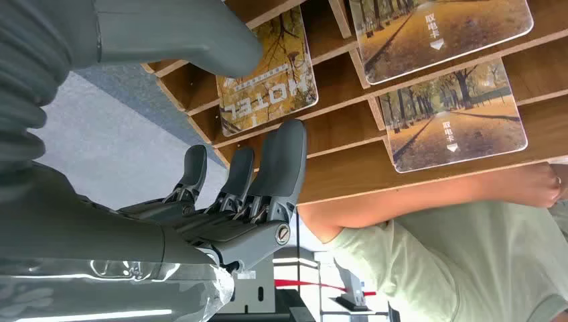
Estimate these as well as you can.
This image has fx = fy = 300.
**what is distance of the spot at pixel <498, 218> to the camera**
543 millimetres.

**Find the depth of the spot at pixel <529, 274>.**
516 millimetres.

**In this picture, how far from the camera is the spot at pixel <508, 239>?**
530 millimetres.

